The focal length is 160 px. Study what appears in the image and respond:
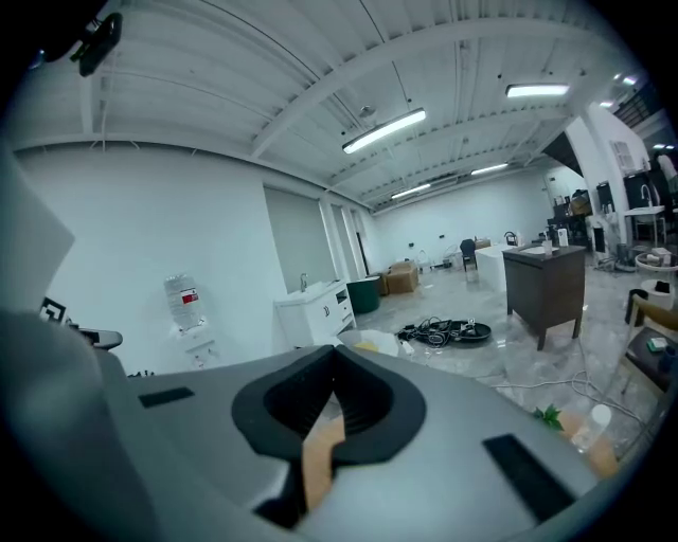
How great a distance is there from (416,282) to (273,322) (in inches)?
137.92

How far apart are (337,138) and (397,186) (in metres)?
2.79

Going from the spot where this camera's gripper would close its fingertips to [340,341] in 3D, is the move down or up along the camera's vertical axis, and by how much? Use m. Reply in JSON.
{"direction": "down", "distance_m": 0.750}

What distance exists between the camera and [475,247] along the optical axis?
3.64 meters

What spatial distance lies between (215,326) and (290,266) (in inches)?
54.07

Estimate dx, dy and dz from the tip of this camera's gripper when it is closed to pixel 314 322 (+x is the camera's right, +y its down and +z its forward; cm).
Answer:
(-24.0, 56.4, 162.1)

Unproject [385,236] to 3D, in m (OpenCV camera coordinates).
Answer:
(1.664, -1.049, 5.270)

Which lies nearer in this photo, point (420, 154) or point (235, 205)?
point (235, 205)

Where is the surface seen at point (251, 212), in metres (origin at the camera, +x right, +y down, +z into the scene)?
(-1.081, -0.705, 1.852)

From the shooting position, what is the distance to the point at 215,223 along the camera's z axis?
1445 mm

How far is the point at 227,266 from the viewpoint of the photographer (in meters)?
1.50

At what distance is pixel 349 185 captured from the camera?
12.627ft

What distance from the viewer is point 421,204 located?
15.190 ft

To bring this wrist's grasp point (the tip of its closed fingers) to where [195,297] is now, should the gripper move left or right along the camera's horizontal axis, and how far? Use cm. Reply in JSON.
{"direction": "left", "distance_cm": 112.2}

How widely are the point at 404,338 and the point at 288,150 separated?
3092 millimetres

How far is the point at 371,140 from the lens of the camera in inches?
70.91

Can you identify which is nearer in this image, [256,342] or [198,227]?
[198,227]

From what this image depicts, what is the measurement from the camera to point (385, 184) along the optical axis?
4323 millimetres

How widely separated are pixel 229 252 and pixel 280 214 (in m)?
1.18

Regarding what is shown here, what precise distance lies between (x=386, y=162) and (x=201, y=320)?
3.68 meters

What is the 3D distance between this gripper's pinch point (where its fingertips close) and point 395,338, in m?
1.58

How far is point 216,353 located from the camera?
3.316ft

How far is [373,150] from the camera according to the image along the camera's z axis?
102.35 inches

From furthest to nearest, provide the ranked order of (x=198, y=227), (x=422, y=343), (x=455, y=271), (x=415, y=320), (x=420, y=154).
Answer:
1. (x=455, y=271)
2. (x=420, y=154)
3. (x=415, y=320)
4. (x=422, y=343)
5. (x=198, y=227)

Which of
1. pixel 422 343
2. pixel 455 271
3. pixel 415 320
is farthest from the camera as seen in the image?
pixel 455 271

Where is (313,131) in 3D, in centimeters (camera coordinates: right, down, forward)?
(-32.3, -189.4, 183.0)

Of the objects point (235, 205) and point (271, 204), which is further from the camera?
point (271, 204)
